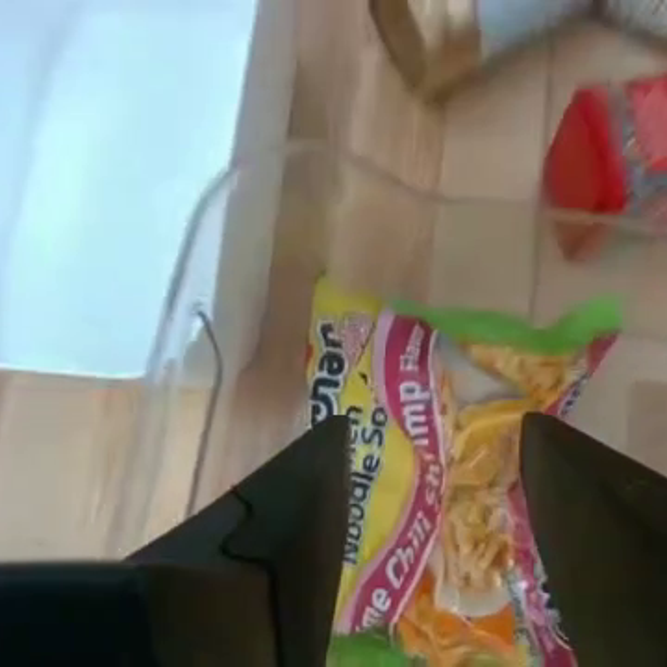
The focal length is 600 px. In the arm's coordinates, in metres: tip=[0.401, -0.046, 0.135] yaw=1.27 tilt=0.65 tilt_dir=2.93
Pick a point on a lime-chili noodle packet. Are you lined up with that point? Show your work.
Lime-chili noodle packet: pixel (445, 490)
Spot straight below the gripper: (441, 476)
Offset right in the image ~ 0.001 m
Offset up in the image ~ -0.005 m
Image right, in the arm's axes = (cos(yaw), sin(yaw)) = (cos(1.27), sin(1.27)) = (0.296, 0.955)
Image up, in the arm's axes = (-sin(yaw), cos(yaw)) = (-0.955, 0.296)
Move = offset right * image right + offset up * image up = 0.001 * (0.296, 0.955) + (-0.005) * (-0.955, 0.296) = (0.005, -0.001) m
New position = tip + move = (0.401, -0.046) + (0.005, -0.001) = (0.406, -0.047) m
Distance to move = sqrt(0.005**2 + (-0.001)**2) = 0.005 m
Lined up (within 0.02 m)? 0.005 < 0.02, so yes
